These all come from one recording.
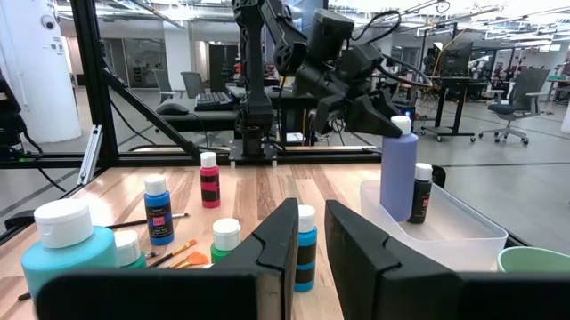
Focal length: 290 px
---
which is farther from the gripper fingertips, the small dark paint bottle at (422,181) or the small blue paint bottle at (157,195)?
The small dark paint bottle

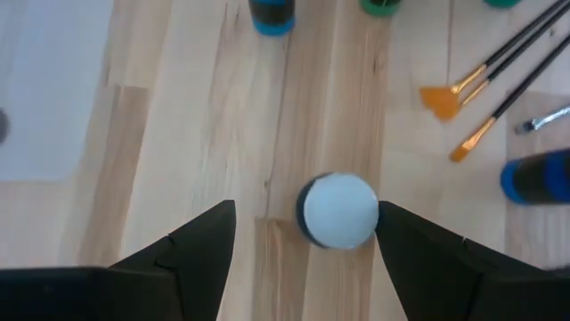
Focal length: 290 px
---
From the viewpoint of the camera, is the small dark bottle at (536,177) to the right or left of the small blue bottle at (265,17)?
Right

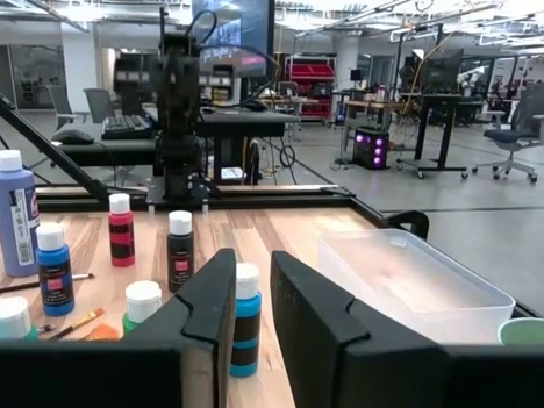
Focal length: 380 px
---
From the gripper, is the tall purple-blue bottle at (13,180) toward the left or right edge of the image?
Left

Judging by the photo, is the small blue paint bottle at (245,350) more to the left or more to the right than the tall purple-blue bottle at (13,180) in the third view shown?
Right

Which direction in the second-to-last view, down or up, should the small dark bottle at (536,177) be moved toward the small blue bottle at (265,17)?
Up

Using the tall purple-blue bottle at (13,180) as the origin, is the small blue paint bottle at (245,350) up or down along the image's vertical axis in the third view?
Down

